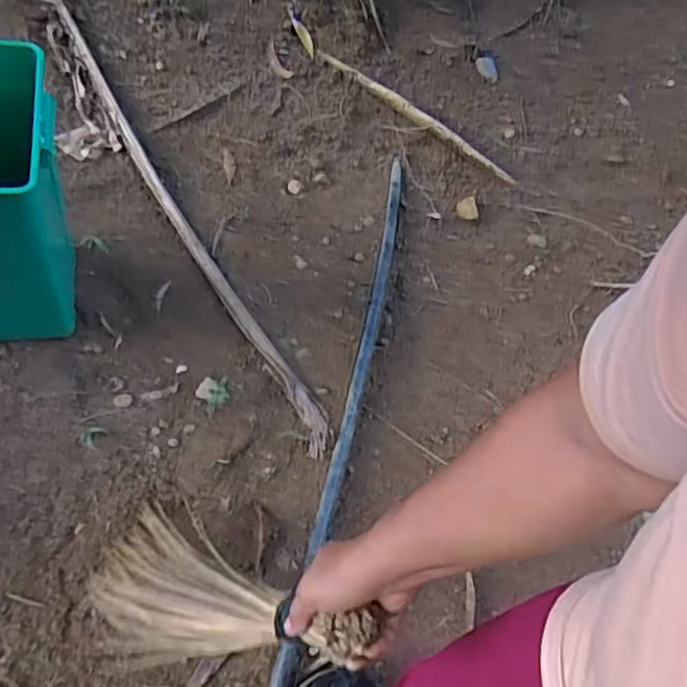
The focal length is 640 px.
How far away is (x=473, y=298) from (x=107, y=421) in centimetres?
80.2

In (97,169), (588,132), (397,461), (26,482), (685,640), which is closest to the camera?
(685,640)

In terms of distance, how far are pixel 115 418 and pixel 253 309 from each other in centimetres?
33.0

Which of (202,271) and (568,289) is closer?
(202,271)

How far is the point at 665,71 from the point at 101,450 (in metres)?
2.001

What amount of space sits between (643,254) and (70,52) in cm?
144.5

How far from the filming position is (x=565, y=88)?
6.079ft

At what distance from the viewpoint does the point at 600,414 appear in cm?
30.5

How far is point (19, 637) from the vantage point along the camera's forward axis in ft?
3.366

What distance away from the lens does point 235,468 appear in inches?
45.43

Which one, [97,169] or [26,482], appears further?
[97,169]

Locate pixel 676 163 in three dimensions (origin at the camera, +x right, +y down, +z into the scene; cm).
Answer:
(97.7, -52.9, 180.1)

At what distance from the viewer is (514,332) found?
144.0 centimetres

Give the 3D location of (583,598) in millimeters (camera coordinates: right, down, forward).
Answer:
(188, 200, 505)

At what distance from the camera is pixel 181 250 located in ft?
4.415

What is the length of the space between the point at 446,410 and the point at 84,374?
27.41 inches

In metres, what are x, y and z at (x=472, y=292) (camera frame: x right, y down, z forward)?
(0.297, -0.117, 1.448)

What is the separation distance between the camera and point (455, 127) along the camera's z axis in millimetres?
1633

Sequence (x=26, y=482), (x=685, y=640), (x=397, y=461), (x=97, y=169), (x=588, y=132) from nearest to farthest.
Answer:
(x=685, y=640), (x=26, y=482), (x=397, y=461), (x=97, y=169), (x=588, y=132)

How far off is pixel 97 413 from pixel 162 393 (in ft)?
0.372

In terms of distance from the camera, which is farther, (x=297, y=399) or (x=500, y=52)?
(x=500, y=52)

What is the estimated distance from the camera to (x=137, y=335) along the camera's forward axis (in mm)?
1255

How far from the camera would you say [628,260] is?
5.139 feet
